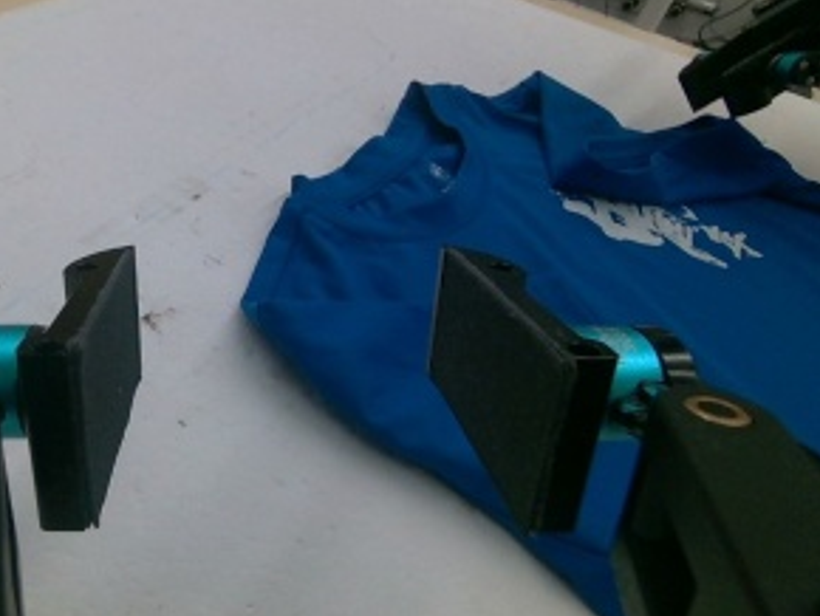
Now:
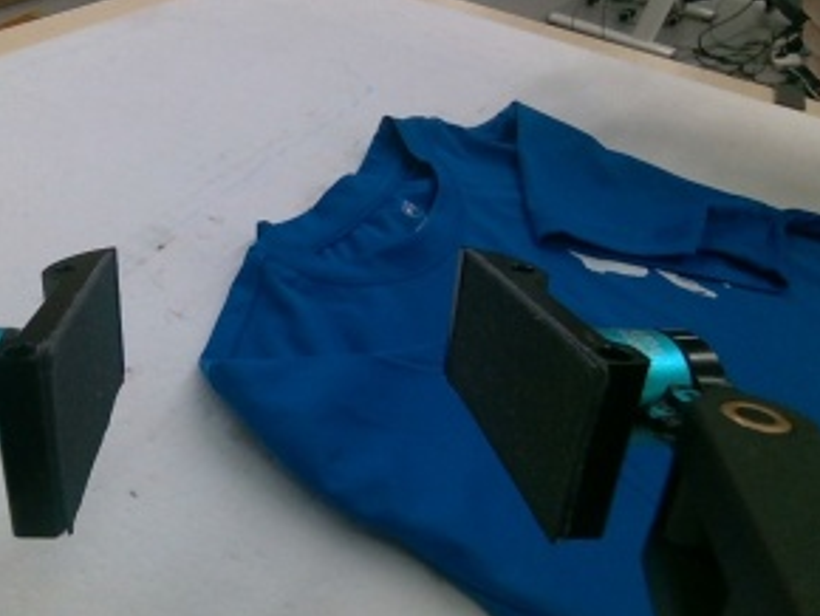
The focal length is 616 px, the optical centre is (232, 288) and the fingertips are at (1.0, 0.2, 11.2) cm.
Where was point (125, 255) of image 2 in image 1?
[161, 205]
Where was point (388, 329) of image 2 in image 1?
[418, 281]
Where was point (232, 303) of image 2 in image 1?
[269, 252]
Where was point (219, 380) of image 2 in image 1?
[261, 318]
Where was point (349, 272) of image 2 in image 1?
[379, 228]
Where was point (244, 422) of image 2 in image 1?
[285, 361]
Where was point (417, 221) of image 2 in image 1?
[444, 183]
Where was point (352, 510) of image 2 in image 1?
[392, 442]
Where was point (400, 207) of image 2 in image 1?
[428, 169]
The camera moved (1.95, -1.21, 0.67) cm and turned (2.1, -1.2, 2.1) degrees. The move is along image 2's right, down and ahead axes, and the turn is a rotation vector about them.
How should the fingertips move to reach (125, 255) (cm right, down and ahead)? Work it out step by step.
Same point in image 1: (161, 205)
Lens distortion: small
Without the rotation = (161, 205) rotated by (-2.1, 1.2, -2.1) degrees = (172, 230)
Disparity in x = 172 − 125 = 47 px
Pixels from centre = 172 − 232 = -60 px
Depth = (focal length × move right − pixels from centre × move ahead) / disparity = (616 × 1.95 − (-60) × 0.67) / 47 = (1201.2 − (-40.2)) / 47 = 1241.4 / 47 = 26.4 cm
Right of the camera = (x − centre x) × depth / focal length = (125 − 232) × 26.4 / 616 = -4.6 cm
Down from the camera = (y − centre y) × depth / focal length = (255 − 288) × 26.4 / 616 = -1.4 cm
Offset = (right, down, depth) − fingertips = (-4.6, -1.4, 26.4) − (1.0, 0.2, 11.2) = (-5.6, -1.6, 15.2) cm
Would closing now pinch that exact spot? no
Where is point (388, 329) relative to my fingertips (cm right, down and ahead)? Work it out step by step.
Same point in image 1: (418, 281)
Lens distortion: small
Without the rotation = (418, 281) rotated by (-2.1, 1.2, -2.1) degrees = (432, 297)
Disparity in x = 432 − 388 = 44 px
Pixels from centre = 432 − 232 = 200 px
Depth = (focal length × move right − pixels from centre × move ahead) / disparity = (616 × 1.95 − 200 × 0.67) / 44 = (1201.2 − 134) / 44 = 1067.2 / 44 = 24.3 cm
Right of the camera = (x − centre x) × depth / focal length = (388 − 232) × 24.3 / 616 = 6.2 cm
Down from the camera = (y − centre y) × depth / focal length = (329 − 288) × 24.3 / 616 = 1.6 cm
Offset = (right, down, depth) − fingertips = (6.2, 1.6, 24.3) − (1.0, 0.2, 11.2) = (5.2, 1.4, 13.1) cm
Would closing now pinch that exact spot? no
